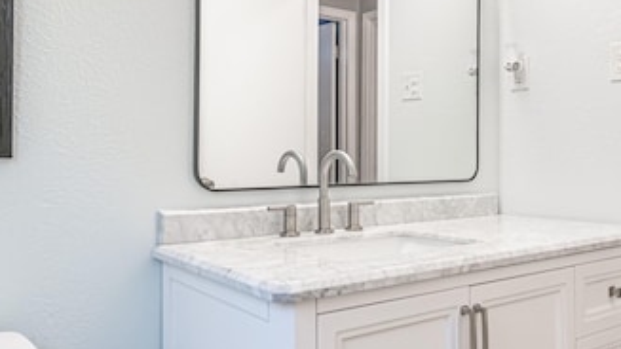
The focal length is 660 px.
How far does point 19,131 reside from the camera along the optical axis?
1.35 m

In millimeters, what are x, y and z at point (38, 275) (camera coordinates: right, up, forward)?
(-560, -211, 1369)

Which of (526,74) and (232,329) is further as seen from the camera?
(526,74)

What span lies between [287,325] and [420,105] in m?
1.16

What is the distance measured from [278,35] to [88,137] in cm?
56

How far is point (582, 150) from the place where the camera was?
1.95 m

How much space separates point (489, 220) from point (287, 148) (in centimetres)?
71

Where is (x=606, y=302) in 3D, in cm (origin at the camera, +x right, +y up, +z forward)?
(74, -32, 159)

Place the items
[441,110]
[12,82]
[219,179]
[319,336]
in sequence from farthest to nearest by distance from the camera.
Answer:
[441,110] → [219,179] → [12,82] → [319,336]

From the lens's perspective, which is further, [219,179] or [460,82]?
[460,82]

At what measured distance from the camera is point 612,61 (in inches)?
73.6

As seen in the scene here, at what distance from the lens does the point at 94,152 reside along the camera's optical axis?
1439 millimetres

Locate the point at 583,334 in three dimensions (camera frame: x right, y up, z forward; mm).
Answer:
(651, -381, 1521)

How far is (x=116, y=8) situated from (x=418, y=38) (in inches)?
37.4

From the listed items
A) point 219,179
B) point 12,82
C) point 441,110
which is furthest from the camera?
point 441,110

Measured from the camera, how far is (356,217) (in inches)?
70.7

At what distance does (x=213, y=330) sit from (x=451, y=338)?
0.46 m

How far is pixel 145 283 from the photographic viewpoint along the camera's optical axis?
1498mm

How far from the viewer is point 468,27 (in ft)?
7.06

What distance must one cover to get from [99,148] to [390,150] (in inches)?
34.3

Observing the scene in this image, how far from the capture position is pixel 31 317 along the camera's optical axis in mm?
1358

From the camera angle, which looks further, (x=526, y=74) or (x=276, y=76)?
(x=526, y=74)

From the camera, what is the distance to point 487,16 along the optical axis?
221cm
